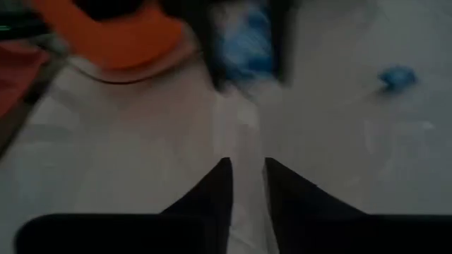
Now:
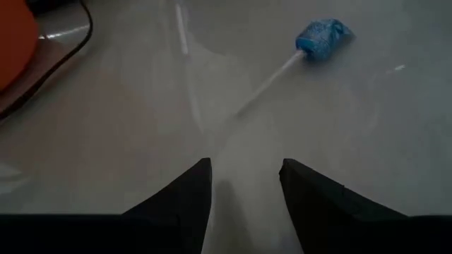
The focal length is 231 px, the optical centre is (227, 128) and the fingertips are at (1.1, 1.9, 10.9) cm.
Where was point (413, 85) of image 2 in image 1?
out of view
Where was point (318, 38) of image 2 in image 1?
[398, 77]
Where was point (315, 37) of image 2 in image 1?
[397, 77]
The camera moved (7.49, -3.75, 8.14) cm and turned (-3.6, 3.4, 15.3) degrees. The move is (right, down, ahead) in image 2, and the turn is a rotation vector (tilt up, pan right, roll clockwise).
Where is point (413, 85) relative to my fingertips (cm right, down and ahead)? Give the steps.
In image 1: out of view, so can't triangulate
Estimated depth ≈ 10.4 cm
Right of the camera = (x − centre x) × depth ÷ focal length = (413 − 227) × 10.4 ÷ 231 = 8.4 cm
Down from the camera = (y − centre y) × depth ÷ focal length = (85 − 128) × 10.4 ÷ 231 = -1.9 cm
Offset = (right, down, depth) − fingertips = (8.4, -1.9, 10.4) − (1.1, 1.9, 10.9) = (7.3, -3.8, -0.5) cm
Would closing now pinch that exact spot? no
